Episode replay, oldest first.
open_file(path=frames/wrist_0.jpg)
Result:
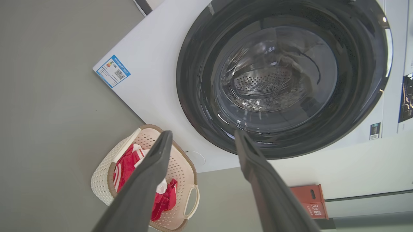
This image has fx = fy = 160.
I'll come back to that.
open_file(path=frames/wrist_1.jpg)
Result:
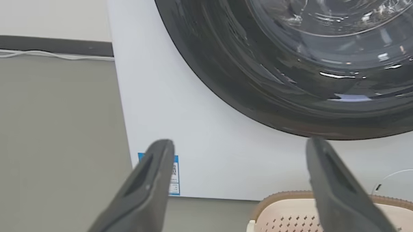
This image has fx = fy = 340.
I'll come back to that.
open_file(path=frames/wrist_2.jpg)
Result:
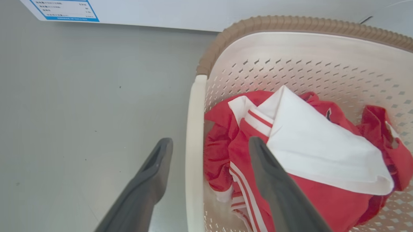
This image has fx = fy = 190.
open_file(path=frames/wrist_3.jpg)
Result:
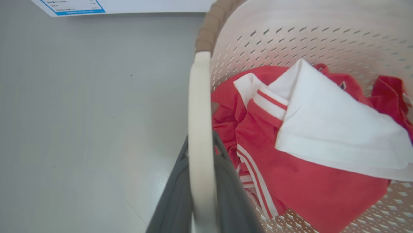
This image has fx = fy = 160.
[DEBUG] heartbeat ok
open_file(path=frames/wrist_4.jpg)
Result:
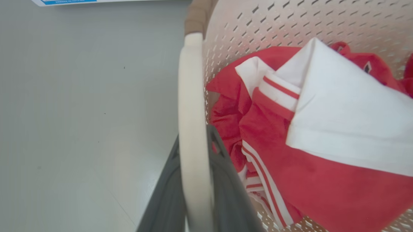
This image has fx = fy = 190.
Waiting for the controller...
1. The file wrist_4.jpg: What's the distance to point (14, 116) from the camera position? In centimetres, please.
21.8 centimeters.
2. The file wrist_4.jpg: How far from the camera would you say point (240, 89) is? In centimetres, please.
17.6 centimeters.
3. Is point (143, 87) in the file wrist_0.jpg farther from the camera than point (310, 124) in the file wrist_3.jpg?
Yes.
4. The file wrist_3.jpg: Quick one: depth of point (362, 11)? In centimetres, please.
12.5 centimeters.
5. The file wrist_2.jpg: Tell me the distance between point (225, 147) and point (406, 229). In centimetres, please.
24.1 centimeters.
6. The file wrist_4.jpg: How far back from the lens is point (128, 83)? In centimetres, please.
22.6 centimeters.
